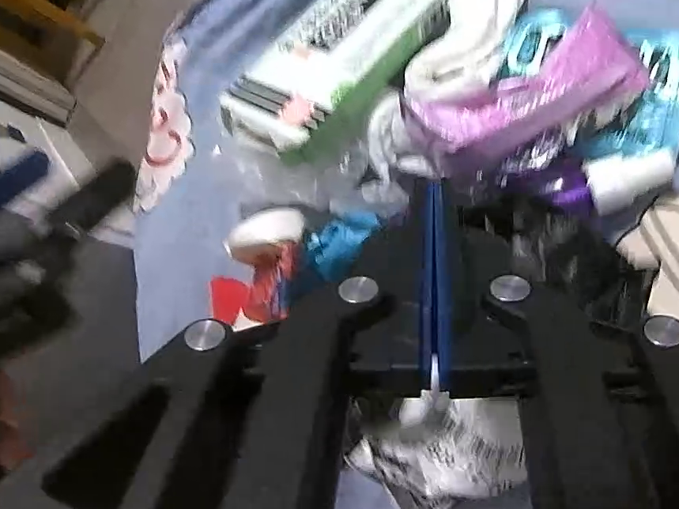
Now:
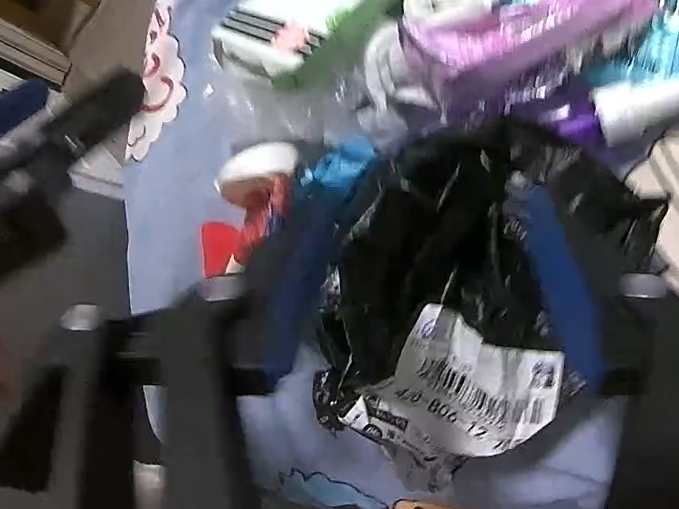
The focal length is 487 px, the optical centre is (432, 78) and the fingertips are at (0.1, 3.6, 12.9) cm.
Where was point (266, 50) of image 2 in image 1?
[273, 122]
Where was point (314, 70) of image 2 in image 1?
[319, 144]
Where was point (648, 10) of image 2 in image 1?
[640, 85]
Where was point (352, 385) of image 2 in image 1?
[357, 429]
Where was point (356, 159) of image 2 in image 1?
[361, 227]
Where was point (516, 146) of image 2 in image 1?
[518, 212]
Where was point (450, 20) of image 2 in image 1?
[450, 95]
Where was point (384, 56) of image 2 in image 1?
[387, 127]
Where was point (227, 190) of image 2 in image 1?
[236, 252]
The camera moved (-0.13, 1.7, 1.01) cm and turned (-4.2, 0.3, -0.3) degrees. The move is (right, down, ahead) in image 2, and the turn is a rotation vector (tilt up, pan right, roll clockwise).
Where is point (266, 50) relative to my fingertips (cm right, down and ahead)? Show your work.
Same point in image 1: (273, 122)
Lens distortion: too large to triangulate
Depth by eye ≈ 21.4 cm
Right of the camera ≈ -7.6 cm
Down from the camera ≈ -1.3 cm
From the fingertips = (right, down, depth) - fingertips = (-7.6, -1.3, 21.4) - (0.1, 3.6, 12.9) = (-7.7, -4.9, 8.5) cm
Between the fingers? no
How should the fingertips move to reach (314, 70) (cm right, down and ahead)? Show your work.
Same point in image 1: (319, 144)
Lens distortion: small
Without the rotation = (319, 144) rotated by (4.2, -0.3, 0.3) degrees = (317, 107)
Parallax in y = 107 - 70 = 37 px
Pixels from centre = 107 - 78 = 29 px
Depth = (focal length * move down - pixels from centre * move ahead) / parallax = (487 * 1.7 - 29 * 1.01) / 37 = (827.9 - 29.29) / 37 = 798.61 / 37 = 21.6 cm
Right of the camera ≈ -5.4 cm
Down from the camera ≈ -0.4 cm
From the fingertips = (right, down, depth) - fingertips = (-5.4, -0.4, 21.6) - (0.1, 3.6, 12.9) = (-5.5, -4.0, 8.7) cm
Between the fingers? no
